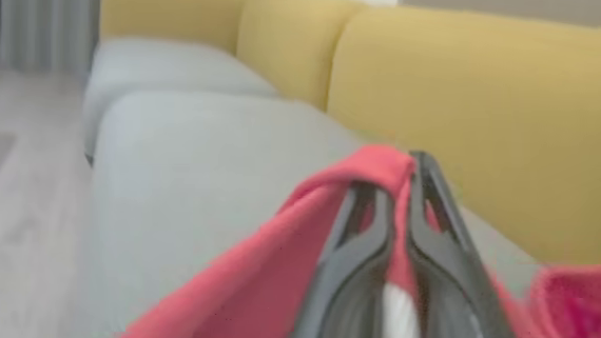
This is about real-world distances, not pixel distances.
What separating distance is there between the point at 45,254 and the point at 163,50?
43.37 inches

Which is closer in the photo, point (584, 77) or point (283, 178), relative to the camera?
point (584, 77)

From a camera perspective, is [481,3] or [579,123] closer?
[579,123]

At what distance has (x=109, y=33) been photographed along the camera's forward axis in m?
2.597

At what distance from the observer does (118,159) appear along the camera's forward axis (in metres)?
0.946

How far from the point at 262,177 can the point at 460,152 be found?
376 mm

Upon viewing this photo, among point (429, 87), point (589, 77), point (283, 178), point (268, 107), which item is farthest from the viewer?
point (268, 107)

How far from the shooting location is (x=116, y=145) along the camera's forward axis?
3.361ft

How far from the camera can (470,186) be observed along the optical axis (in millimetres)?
904

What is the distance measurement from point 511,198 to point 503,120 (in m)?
0.135

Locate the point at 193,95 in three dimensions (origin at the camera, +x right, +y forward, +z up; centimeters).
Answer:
(-26.5, 136.9, 19.0)

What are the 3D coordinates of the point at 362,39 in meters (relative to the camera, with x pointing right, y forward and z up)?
(0.169, 1.389, 0.356)

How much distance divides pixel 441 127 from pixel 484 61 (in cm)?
16.7

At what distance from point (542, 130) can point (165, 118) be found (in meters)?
0.747

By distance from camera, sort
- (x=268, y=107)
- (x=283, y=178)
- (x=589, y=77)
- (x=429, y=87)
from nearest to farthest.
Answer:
(x=589, y=77), (x=283, y=178), (x=429, y=87), (x=268, y=107)

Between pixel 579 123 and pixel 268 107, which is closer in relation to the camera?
pixel 579 123

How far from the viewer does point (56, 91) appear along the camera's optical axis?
277.4cm

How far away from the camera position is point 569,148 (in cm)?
69.7

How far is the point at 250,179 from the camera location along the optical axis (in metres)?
0.811

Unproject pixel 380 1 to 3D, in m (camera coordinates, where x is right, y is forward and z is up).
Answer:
(0.301, 1.909, 0.640)

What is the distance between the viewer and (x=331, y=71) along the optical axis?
159.7 centimetres

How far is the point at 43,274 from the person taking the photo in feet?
3.954

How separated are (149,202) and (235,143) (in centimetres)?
27.1
